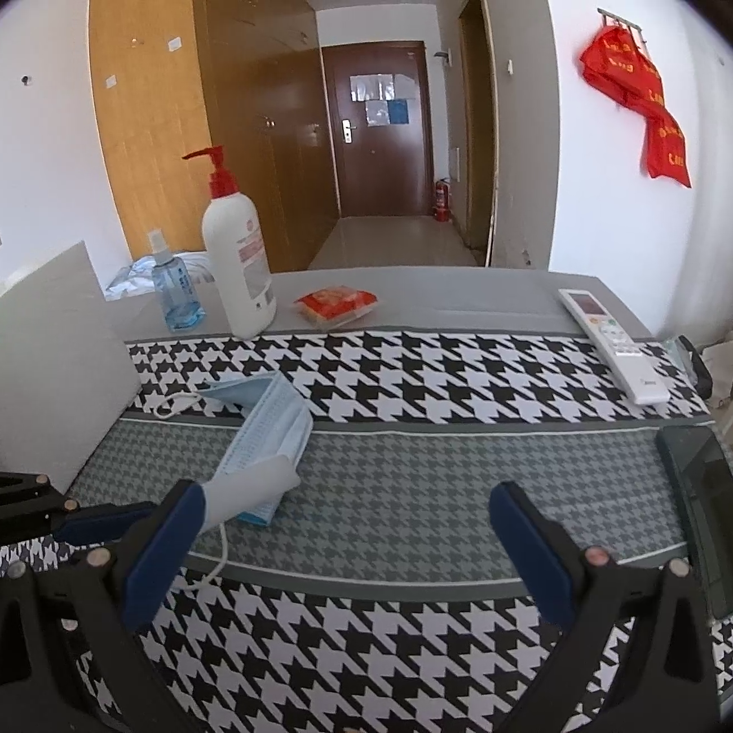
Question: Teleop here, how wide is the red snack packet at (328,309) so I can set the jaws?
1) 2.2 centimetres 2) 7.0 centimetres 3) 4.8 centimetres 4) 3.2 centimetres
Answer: 2

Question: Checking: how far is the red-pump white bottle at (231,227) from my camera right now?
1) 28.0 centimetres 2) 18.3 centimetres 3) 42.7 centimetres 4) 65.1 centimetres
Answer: 1

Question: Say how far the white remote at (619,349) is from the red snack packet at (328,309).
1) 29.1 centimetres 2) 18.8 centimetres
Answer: 1

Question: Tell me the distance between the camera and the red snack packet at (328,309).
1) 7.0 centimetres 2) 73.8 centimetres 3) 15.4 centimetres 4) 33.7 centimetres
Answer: 4

